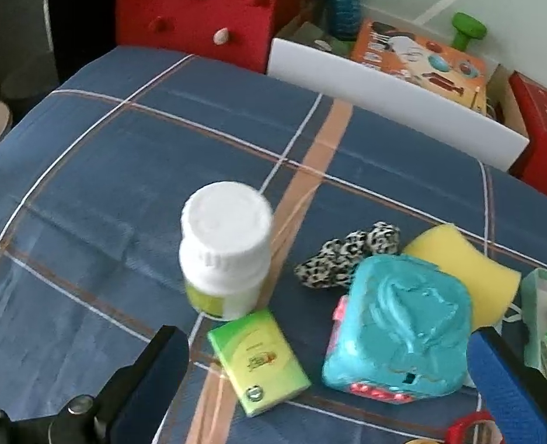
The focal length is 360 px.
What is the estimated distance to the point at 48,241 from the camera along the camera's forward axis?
26.8 cm

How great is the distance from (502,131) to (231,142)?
37.9 centimetres

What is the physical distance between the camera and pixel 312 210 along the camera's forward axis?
329mm

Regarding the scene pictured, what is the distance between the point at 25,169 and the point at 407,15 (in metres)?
0.725

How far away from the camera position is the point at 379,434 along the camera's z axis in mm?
217

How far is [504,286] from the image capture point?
0.766 feet

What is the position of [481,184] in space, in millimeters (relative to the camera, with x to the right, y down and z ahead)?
(259, -50, 395)

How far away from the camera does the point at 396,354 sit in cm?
17.4

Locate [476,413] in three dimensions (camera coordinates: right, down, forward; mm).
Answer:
(150, 149, 214)

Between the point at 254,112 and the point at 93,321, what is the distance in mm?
282

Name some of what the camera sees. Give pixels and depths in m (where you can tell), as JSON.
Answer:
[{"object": "teal toy", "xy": [399, 325], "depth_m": 0.182}, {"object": "leopard scrunchie", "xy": [347, 253]}]

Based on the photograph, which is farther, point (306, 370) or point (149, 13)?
point (149, 13)

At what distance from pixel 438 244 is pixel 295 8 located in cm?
45.0

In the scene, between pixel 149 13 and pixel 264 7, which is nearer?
pixel 264 7

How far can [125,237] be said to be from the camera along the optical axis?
0.286 meters

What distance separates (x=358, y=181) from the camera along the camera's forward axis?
14.20 inches

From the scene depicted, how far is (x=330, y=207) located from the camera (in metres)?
0.335

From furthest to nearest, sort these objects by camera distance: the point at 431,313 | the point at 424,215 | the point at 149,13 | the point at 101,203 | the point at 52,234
the point at 149,13
the point at 424,215
the point at 101,203
the point at 52,234
the point at 431,313
